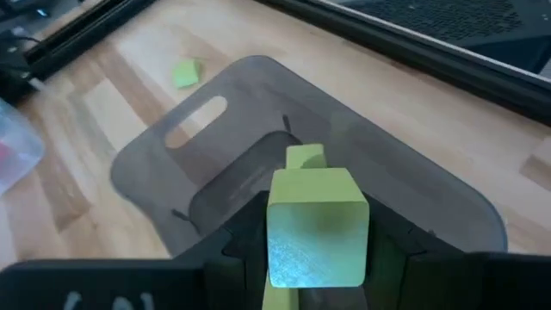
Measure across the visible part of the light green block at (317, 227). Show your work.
Real size ~ 2.9 cm
Opposite edges: (268, 227), (368, 227)
Apparent size = 368 - 268 = 100 px
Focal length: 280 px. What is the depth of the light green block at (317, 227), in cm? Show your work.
Depth = focal length * real size / apparent size = 280 * 2.9 / 100 = 8.1 cm
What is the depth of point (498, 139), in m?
0.213
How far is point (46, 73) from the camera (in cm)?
42.5
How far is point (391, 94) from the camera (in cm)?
25.9
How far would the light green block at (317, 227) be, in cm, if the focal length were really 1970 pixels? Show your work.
Depth = focal length * real size / apparent size = 1970 * 2.9 / 100 = 57.1 cm
